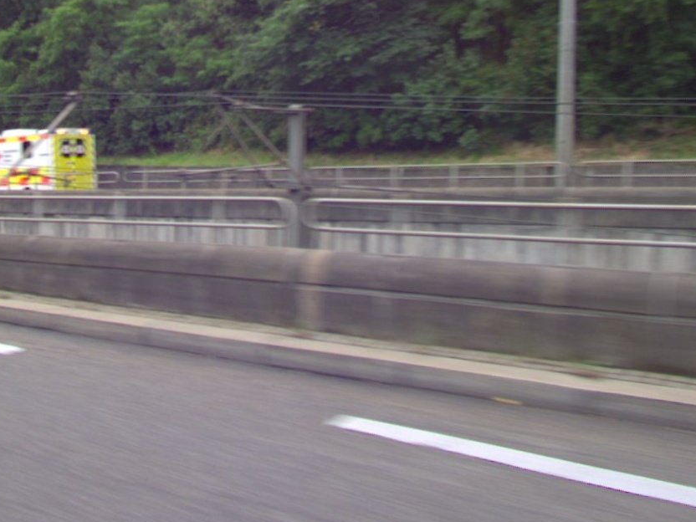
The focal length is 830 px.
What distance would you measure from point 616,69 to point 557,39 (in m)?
1.74

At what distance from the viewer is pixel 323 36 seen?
25.8 metres

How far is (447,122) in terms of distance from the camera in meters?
25.8

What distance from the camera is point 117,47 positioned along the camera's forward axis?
37.3 m

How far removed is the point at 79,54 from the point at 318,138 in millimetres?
12698

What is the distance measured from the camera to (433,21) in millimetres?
26991

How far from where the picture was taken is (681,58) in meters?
22.8

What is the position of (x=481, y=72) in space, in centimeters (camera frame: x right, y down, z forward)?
(381, -539, 2538)

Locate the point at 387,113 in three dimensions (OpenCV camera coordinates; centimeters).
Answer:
(118, -447, 2653)

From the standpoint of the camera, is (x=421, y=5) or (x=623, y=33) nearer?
(x=623, y=33)

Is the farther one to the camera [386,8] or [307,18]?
[386,8]

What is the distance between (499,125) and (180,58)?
12.6 metres

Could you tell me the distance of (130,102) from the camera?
31.1 m

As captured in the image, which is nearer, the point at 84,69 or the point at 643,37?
the point at 643,37

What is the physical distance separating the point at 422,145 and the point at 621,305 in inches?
861

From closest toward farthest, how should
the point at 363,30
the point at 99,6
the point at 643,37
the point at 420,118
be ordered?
1. the point at 643,37
2. the point at 420,118
3. the point at 363,30
4. the point at 99,6

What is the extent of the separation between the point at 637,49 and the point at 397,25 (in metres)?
6.61

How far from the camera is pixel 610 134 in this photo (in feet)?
80.8

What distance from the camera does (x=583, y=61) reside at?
80.5ft

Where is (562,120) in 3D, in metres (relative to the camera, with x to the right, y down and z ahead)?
(6.17, -4.10, 26.31)

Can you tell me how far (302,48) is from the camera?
2594 cm

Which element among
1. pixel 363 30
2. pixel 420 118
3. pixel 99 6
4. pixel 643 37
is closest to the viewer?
pixel 643 37

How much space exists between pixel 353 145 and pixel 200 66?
7.39 metres
